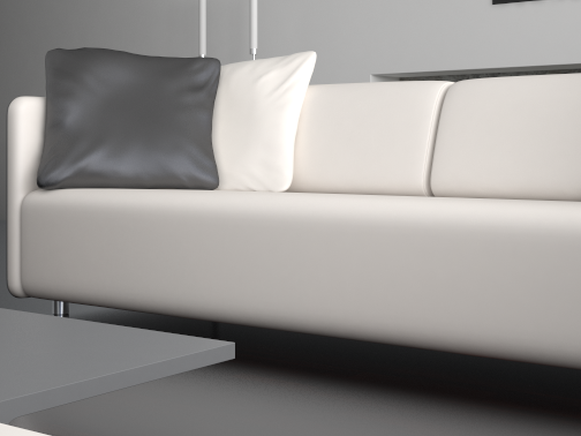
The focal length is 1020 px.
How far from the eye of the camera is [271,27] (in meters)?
5.50

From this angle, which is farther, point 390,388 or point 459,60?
point 459,60

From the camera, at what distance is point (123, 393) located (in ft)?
6.90

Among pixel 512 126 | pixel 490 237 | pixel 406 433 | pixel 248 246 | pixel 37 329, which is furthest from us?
pixel 512 126

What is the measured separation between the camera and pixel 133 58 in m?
3.16

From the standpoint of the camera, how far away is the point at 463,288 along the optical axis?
2.19 meters

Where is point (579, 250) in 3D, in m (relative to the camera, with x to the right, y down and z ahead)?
(0.57, 0.06, 2.05)

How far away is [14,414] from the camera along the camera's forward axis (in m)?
0.78

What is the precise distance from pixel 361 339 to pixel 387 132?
2.61 ft

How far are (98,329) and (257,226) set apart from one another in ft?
4.70

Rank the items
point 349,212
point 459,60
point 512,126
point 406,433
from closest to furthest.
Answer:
point 406,433
point 349,212
point 512,126
point 459,60

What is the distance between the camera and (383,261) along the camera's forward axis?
2.30 metres

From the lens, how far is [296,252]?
2.43 metres

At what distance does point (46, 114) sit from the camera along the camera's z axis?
3044 mm

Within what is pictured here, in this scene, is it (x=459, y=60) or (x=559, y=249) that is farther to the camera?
(x=459, y=60)

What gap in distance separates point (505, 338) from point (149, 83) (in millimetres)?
1480

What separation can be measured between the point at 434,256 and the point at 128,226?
910 millimetres

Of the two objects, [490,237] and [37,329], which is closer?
[37,329]

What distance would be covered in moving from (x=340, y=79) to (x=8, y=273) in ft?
8.61

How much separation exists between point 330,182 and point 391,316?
0.81 meters

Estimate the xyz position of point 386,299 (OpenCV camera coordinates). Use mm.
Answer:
(215, 180, 2303)

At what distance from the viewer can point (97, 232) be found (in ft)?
9.23

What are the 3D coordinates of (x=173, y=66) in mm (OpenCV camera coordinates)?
(-370, -480, 3177)
